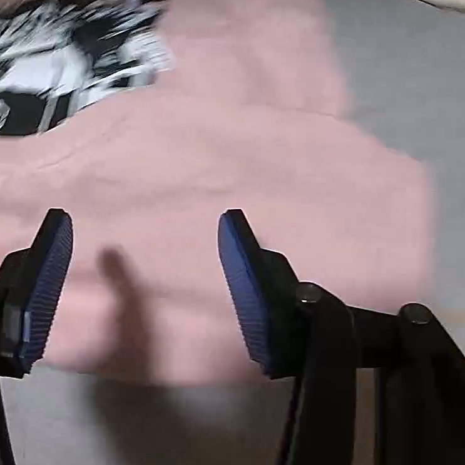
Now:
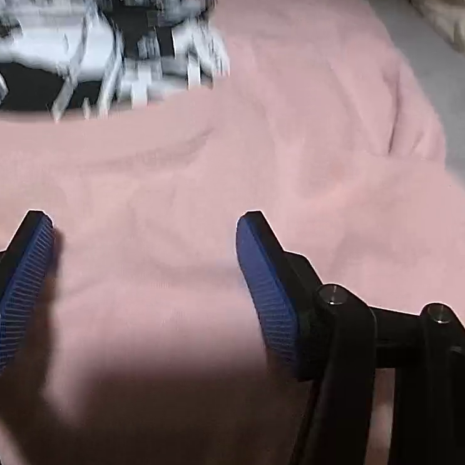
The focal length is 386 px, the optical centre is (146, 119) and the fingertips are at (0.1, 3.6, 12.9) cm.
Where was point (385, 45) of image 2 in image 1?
[311, 14]
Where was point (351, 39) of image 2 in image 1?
[281, 15]
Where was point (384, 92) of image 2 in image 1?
[299, 61]
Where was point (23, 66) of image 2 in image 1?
[15, 93]
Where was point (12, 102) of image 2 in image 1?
[11, 123]
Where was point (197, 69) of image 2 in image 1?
[146, 71]
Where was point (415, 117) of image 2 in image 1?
[327, 80]
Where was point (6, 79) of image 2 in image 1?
[9, 106]
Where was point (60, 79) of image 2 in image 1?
[43, 99]
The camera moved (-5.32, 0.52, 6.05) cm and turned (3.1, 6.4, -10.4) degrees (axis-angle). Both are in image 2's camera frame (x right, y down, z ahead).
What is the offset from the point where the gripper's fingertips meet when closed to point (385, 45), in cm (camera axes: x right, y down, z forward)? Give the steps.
Same point in image 1: (311, 14)
Lens distortion: too large to triangulate
Estimated depth ~ 21.4 cm
Right of the camera ~ 15.7 cm
Down from the camera ~ -4.8 cm
Offset = (right, down, depth) - fingertips = (15.7, -4.8, 21.4) - (0.1, 3.6, 12.9) = (15.6, -8.4, 8.5) cm
Between the fingers? no
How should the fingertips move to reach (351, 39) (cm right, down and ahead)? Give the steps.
Same point in image 1: (281, 15)
Lens distortion: too large to triangulate
Estimated depth ~ 21.8 cm
Right of the camera ~ 13.1 cm
Down from the camera ~ -5.1 cm
Offset = (right, down, depth) - fingertips = (13.1, -5.1, 21.8) - (0.1, 3.6, 12.9) = (13.0, -8.7, 8.9) cm
Between the fingers? no
